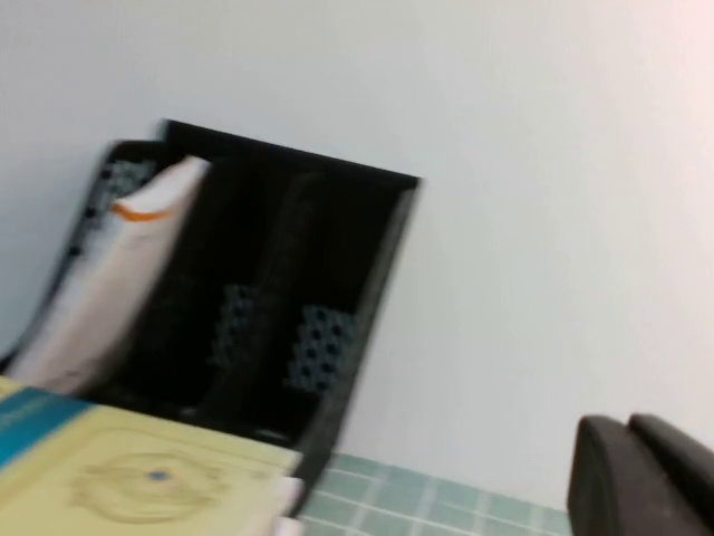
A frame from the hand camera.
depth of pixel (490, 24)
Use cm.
53 centimetres from the camera.

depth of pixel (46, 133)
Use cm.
62 centimetres from the camera.

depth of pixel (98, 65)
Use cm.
60 centimetres from the camera.

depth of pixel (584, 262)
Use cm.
54 centimetres from the camera.

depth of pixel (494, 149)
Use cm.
54 centimetres from the camera.

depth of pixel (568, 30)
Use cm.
52 centimetres from the camera.

